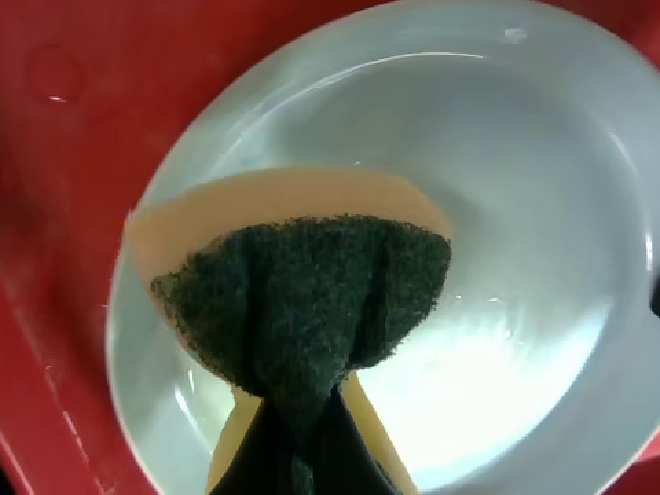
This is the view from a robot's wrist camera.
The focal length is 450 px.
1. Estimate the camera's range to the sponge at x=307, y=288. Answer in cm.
7.6
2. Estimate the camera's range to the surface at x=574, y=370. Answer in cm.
17.5
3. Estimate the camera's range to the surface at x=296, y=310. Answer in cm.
7.6
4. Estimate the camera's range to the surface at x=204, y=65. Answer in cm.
11.7
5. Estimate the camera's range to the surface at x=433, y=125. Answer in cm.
13.0
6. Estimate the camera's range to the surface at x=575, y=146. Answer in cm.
14.0
